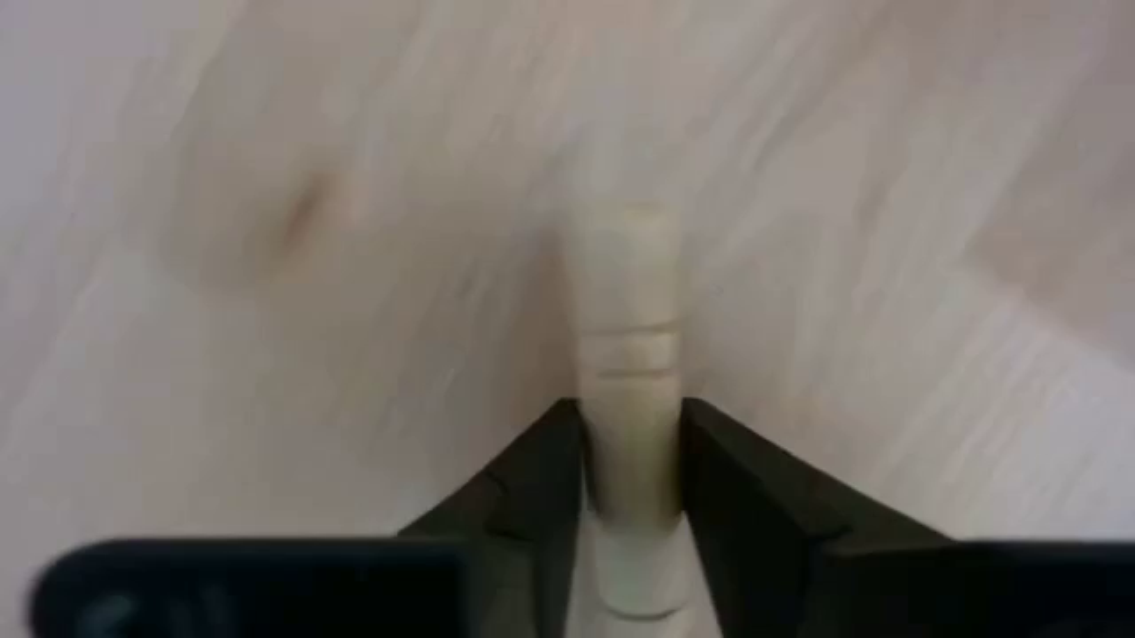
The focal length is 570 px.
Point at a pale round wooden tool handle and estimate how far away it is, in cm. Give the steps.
Location: (625, 238)
Opposite edges: (582, 411), (680, 410)
Apparent size = √((680 - 582)² + (411 - 410)²) = 98 px
Real size ≈ 1.7 cm
Distance = focal length · real size / apparent size = 570 · 1.7 / 98 = 9.9 cm
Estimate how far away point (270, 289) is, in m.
0.106
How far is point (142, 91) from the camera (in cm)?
10.2
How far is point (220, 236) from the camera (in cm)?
10.5
